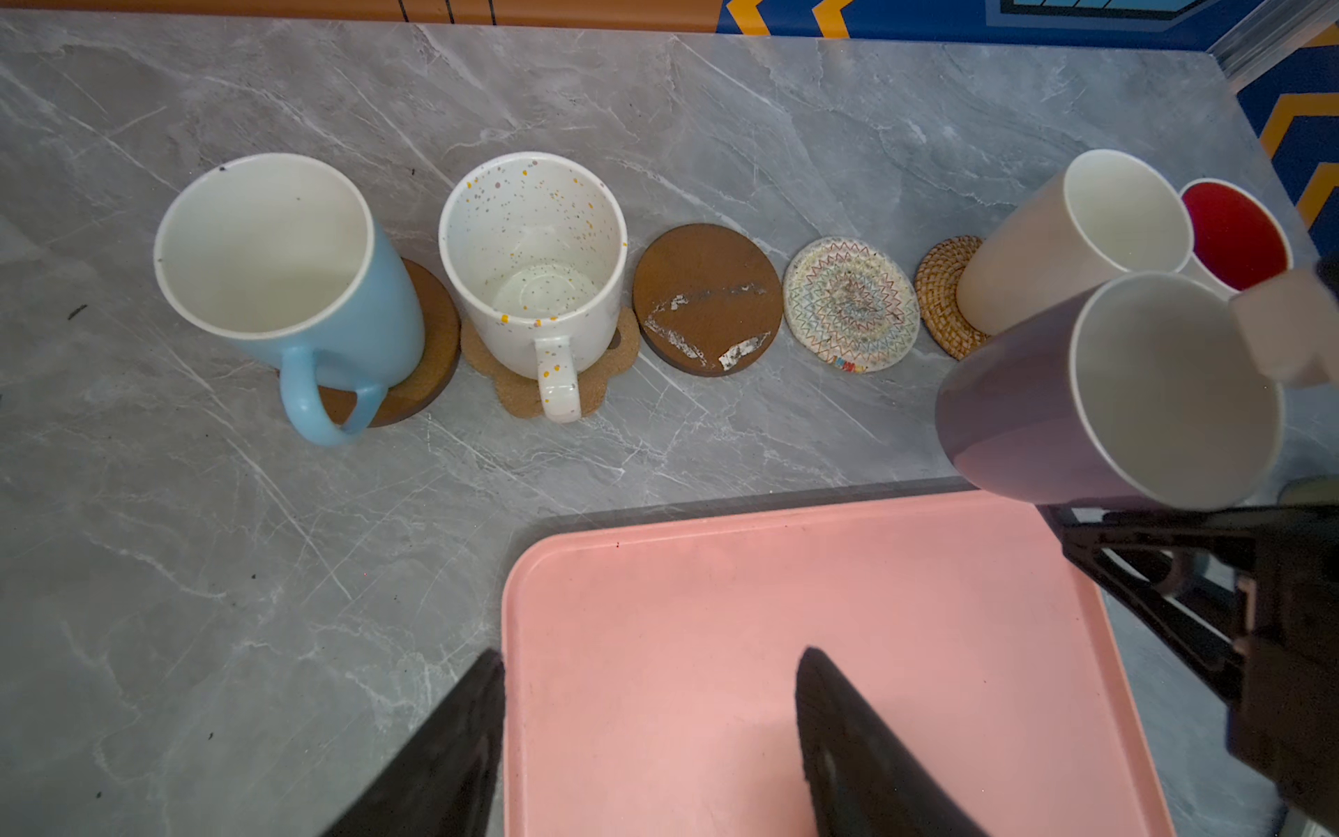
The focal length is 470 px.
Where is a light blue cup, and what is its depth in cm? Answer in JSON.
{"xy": [276, 263], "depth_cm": 24.5}
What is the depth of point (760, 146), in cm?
39.0
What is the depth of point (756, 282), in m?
0.341
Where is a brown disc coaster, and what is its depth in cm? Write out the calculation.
Location: (708, 303)
Edge pixels: (677, 228), (739, 370)
Apparent span = sqrt((739 - 677)**2 + (370 - 228)**2) = 155 px
True span ~ 11.0 cm
Depth = focal length * true span / apparent span = 470 * 11.0 / 155 = 33.4 cm
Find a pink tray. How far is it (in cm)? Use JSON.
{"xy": [662, 623], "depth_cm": 28.1}
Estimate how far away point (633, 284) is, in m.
0.342
